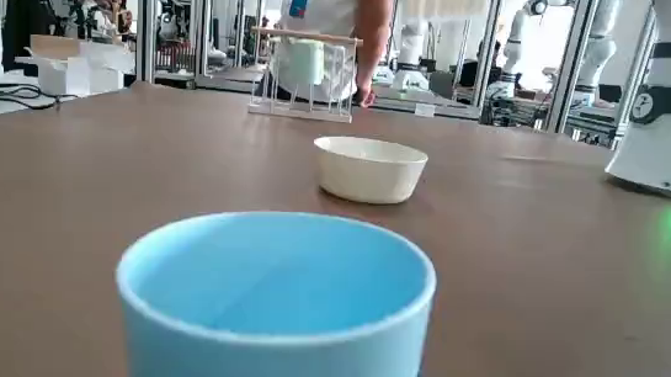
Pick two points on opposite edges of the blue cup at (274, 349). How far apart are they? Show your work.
Physical size ≈ 5.5 cm
Edge pixels: (128, 349), (421, 349)
Size in the image = 421 - 128 = 293 px
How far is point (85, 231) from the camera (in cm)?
32.7
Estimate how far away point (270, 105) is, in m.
1.107
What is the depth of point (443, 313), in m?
0.274
